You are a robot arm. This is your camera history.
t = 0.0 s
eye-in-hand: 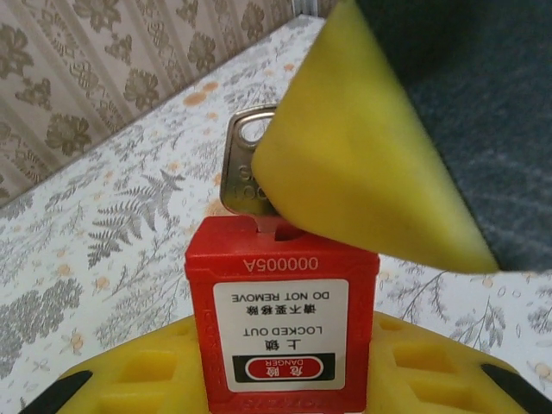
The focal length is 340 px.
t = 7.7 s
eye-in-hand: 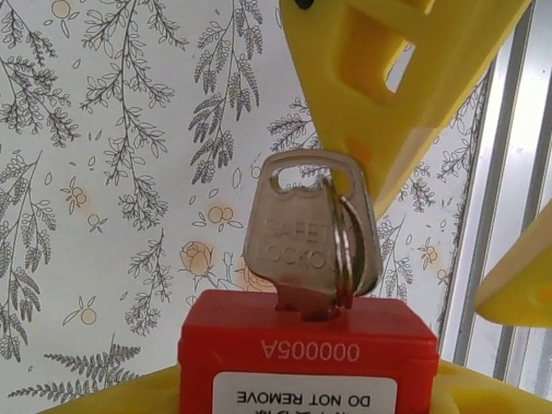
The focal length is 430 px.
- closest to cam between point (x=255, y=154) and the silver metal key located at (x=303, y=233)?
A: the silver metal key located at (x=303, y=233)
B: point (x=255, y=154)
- A
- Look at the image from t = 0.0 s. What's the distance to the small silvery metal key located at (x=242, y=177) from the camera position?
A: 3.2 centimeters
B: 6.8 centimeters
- B
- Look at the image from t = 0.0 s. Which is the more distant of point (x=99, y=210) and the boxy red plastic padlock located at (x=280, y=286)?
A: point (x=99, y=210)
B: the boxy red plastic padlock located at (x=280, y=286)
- A
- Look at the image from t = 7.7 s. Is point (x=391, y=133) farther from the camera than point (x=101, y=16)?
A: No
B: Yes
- A
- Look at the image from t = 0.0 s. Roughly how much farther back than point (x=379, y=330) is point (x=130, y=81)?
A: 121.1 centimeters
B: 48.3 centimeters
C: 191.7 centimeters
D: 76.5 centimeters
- B
